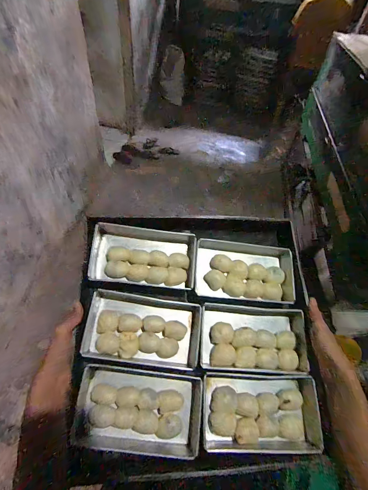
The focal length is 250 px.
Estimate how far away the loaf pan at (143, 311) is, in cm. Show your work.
Endpoints: (85, 324), (199, 340)
True span: about 22.8 cm
Span in the image = sqrt((199 - 85)^2 + (340 - 324)^2) = 115 px
Distance = focal length * true span / span in the image = 250 * 22.8 / 115 = 49.6 cm
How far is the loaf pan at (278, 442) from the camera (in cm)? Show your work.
Endpoints: (203, 414), (320, 414)
True span: about 22.1 cm
Span in the image = 320 - 203 = 117 px
Distance = focal length * true span / span in the image = 250 * 22.1 / 117 = 47.2 cm
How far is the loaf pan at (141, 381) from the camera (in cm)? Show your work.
Endpoints: (76, 404), (201, 420)
True span: about 21.9 cm
Span in the image = sqrt((201 - 76)^2 + (420 - 404)^2) = 126 px
Distance = focal length * true span / span in the image = 250 * 21.9 / 126 = 43.5 cm
